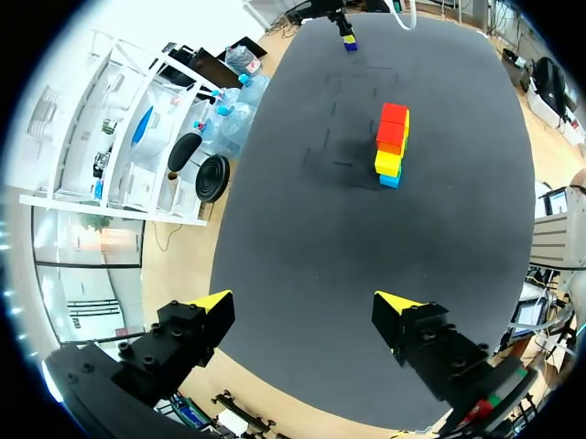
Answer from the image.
Determine whether the spot at x=181, y=238 is located at a distance greater than 0.8 meters from the camera.
yes
What's the straight distance from the spot at x=345, y=185 over to the spot at x=181, y=238? Answer in metres.
1.974 meters
Does the camera see the spot at x=142, y=286 from a shorter distance than the spot at x=342, y=329?
no
Looking at this photo, what's the depth of the spot at x=230, y=375? Answer in metres.
1.308 meters
What depth would a depth sensor at the camera report for the spot at x=359, y=164? Answer in metres.
0.320 meters
